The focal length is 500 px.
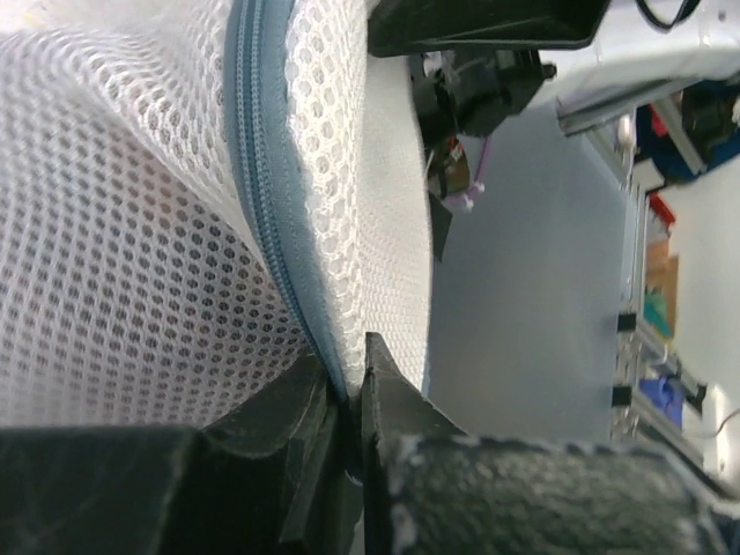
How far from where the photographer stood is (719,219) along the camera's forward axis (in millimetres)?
2228

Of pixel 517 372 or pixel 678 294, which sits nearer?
pixel 517 372

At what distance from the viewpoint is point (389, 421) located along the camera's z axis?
0.08 m

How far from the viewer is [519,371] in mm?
559

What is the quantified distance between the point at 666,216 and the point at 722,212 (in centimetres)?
22.1

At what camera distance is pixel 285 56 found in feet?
0.28

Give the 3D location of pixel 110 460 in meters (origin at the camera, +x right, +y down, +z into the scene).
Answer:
(-0.017, 0.012, 0.032)

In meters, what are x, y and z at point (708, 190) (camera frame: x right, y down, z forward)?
(1.586, -0.408, 2.325)

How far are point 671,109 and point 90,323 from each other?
4.562 ft

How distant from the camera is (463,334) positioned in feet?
1.67

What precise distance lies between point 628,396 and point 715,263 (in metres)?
1.90

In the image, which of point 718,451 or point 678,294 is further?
point 678,294

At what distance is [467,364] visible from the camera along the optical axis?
503mm

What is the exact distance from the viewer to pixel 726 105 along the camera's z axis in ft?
3.81

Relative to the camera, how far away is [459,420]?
47.8cm

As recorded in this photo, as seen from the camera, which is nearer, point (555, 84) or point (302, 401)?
point (302, 401)

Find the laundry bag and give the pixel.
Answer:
(57, 231)

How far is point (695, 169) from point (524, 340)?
99.4 centimetres
